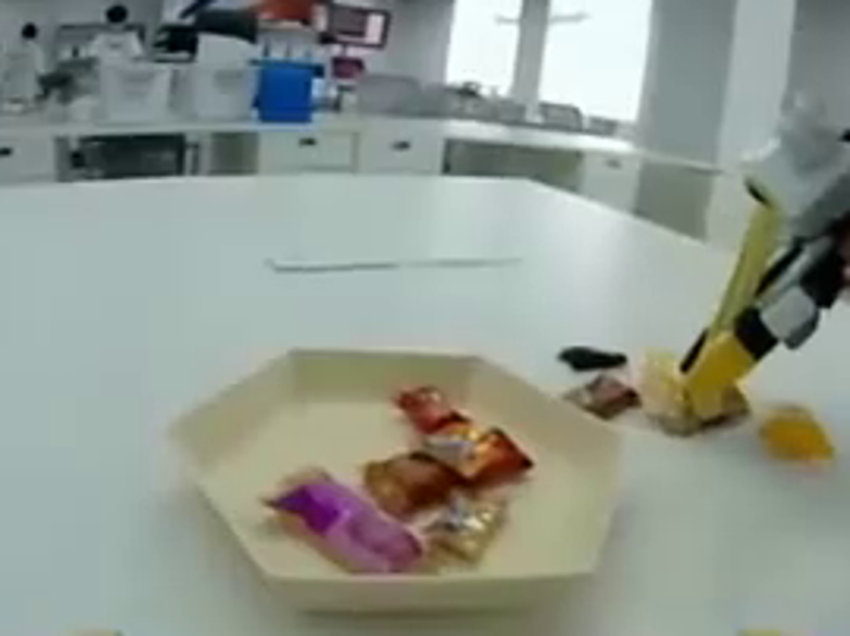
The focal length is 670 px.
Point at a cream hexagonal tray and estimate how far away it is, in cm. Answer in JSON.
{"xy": [316, 407], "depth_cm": 37.6}
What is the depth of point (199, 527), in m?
0.277
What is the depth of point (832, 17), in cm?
391.4
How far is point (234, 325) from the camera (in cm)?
50.0
